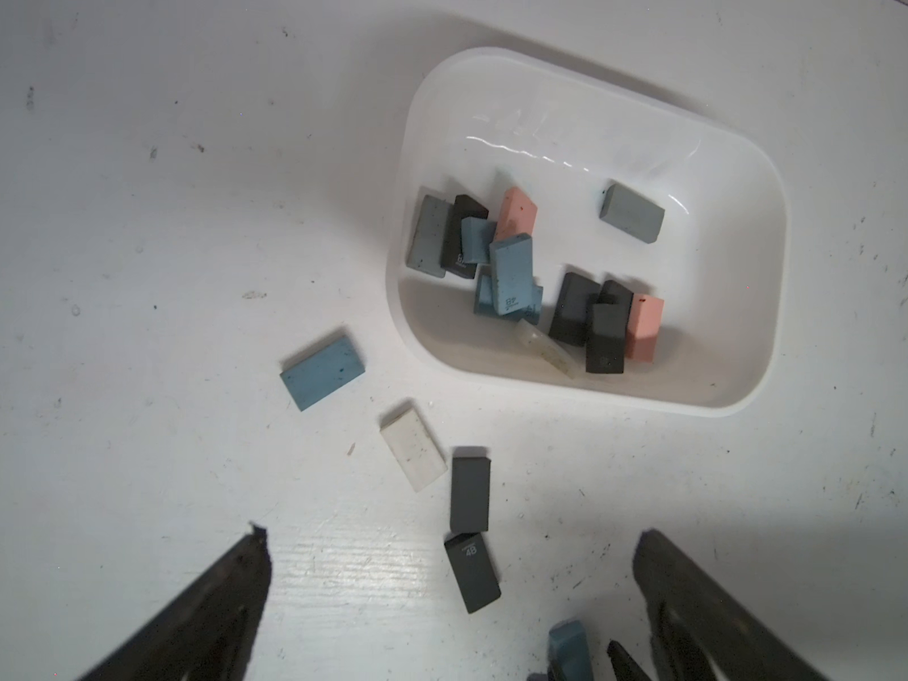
Once the photo is flipped top to bottom, which side of the frame holds the pink eraser near (x=644, y=322), right or left?
=> Right.
Going sideways from the right border of the picture to the blue eraser near (x=322, y=372), would the path cross the pink eraser near (x=644, y=322)'s horizontal position?
=> Yes.
